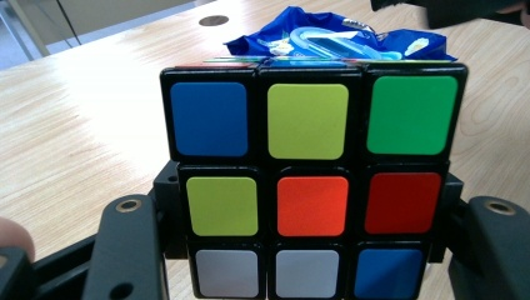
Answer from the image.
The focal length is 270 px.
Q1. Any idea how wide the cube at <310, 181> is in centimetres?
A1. Roughly 1.7 centimeters.

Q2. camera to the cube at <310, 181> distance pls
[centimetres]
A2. Roughly 6.7 centimeters from the viewpoint.

